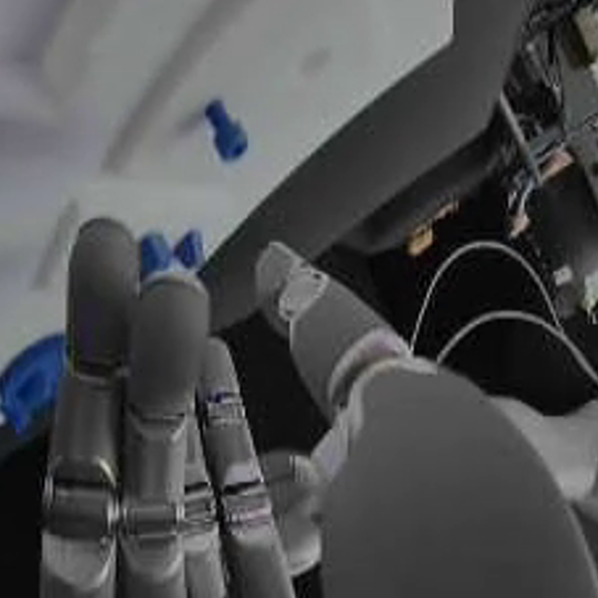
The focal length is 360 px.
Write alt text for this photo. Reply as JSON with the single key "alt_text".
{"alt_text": "A grey robotic hand reaching over the edge of a white surface with small blue parts on it, with cables in the dark background."}

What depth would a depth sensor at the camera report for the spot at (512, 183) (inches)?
About 51.4 inches.

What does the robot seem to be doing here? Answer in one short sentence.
It seems to be reaching for small blue parts, perhaps to pick one up.

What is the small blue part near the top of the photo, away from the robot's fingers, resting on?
a white surface

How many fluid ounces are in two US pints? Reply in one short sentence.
Two US pints are 32 US fluid ounces.

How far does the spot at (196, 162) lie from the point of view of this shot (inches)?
6.9 inches from the camera.

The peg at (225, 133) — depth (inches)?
That's 5.5 inches.

